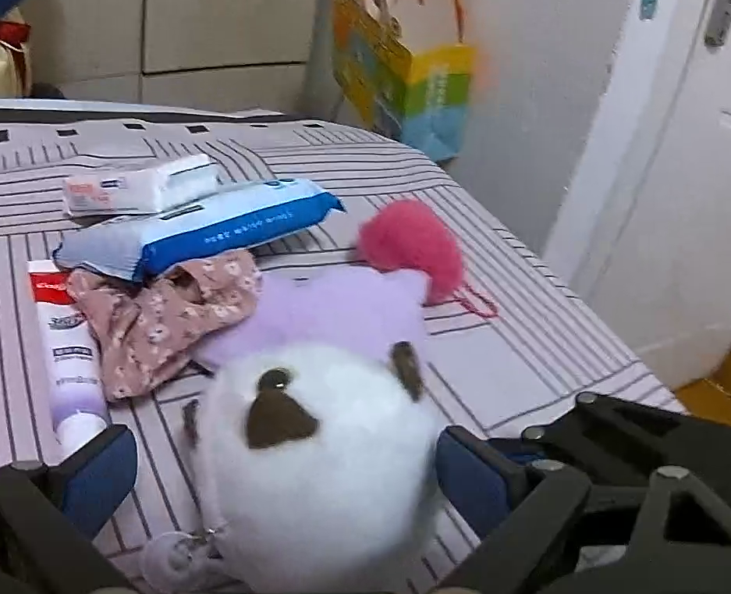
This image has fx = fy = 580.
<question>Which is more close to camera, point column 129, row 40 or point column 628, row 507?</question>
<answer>point column 628, row 507</answer>
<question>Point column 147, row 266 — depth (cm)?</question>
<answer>~21.6 cm</answer>
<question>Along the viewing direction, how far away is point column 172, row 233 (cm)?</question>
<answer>~22.6 cm</answer>
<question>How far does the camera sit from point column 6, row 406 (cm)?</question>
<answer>~19.8 cm</answer>
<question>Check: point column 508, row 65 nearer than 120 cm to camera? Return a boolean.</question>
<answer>true</answer>
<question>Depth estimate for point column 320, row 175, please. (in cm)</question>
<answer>~40.8 cm</answer>
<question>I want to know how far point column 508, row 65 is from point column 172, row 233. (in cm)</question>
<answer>~62.2 cm</answer>
